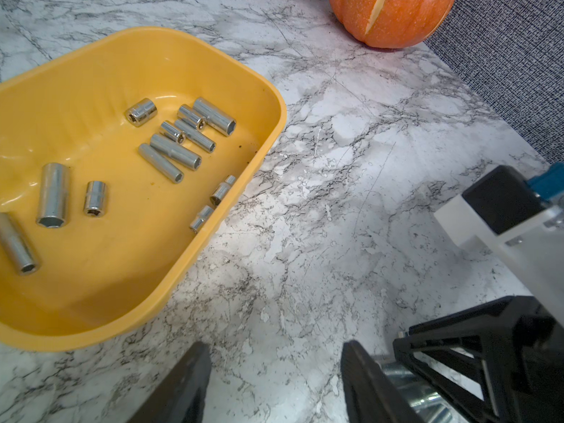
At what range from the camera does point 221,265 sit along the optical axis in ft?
0.634

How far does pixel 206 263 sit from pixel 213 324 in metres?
0.044

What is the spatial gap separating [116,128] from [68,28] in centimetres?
15.5

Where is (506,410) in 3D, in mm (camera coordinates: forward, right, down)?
(125, 113, 94)

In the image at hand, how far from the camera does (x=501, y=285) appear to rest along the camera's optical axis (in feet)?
0.905

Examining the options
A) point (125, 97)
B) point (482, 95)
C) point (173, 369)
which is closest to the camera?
point (173, 369)

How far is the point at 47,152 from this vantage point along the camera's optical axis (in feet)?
0.583

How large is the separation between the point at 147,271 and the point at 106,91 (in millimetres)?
150

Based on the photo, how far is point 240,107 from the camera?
0.245 metres

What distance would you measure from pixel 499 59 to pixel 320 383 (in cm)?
65.4

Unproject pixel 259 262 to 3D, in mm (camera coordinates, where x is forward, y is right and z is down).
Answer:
(204, -20, 41)

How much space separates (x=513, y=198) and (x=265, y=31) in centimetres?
38.7

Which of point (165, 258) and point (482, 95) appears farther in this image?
point (482, 95)

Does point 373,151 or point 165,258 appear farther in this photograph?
point 373,151

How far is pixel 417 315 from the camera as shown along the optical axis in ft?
0.741

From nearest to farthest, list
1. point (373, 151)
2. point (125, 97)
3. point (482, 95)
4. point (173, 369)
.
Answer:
point (173, 369), point (125, 97), point (373, 151), point (482, 95)

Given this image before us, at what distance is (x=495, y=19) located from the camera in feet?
1.611

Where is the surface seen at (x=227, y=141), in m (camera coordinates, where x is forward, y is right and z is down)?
(0.252, -0.058, -0.069)

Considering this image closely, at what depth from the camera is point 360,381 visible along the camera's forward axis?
73mm

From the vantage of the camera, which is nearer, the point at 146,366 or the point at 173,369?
the point at 173,369

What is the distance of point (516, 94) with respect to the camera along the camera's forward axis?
0.493 m

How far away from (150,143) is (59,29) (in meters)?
0.188

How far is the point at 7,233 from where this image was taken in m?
0.149
